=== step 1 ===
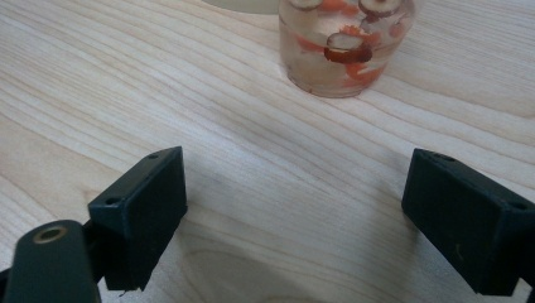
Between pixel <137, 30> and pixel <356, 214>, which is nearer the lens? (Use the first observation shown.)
pixel <356, 214>
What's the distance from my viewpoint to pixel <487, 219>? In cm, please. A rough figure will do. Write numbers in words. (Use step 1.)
six centimetres
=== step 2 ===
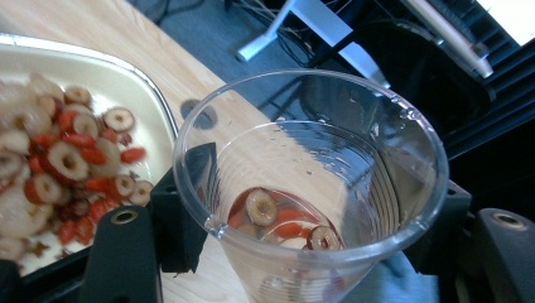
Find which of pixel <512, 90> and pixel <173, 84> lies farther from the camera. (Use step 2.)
pixel <512, 90>
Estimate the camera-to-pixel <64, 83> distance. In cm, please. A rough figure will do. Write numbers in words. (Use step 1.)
thirteen centimetres
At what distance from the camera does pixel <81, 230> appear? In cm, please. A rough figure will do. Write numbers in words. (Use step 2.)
thirteen centimetres
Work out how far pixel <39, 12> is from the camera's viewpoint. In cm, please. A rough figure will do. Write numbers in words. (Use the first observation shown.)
fifteen centimetres
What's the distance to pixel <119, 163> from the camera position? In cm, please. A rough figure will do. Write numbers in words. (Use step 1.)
eleven centimetres
